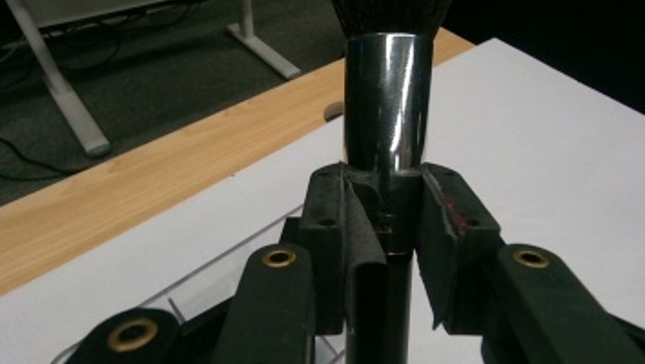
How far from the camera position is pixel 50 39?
5.539 feet

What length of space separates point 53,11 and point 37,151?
458 mm

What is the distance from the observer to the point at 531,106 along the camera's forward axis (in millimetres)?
412

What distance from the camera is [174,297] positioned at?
260 mm

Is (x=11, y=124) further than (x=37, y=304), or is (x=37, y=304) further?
(x=11, y=124)

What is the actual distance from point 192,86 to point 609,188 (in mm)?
1454

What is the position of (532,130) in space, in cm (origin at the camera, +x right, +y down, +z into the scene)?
(21.2, -5.2, 38.7)

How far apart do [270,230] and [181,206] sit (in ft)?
0.239

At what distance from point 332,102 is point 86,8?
1316 millimetres

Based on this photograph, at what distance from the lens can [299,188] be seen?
32.5 centimetres

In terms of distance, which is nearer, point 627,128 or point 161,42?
point 627,128

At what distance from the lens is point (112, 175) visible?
354mm

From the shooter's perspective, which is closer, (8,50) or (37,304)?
(37,304)

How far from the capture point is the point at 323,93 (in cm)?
44.5

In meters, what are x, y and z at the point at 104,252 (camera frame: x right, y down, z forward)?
(-0.150, 0.049, 0.281)

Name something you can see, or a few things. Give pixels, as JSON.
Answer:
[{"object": "makeup brush", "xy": [390, 97]}]

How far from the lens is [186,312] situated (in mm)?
255

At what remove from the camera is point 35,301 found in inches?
10.11
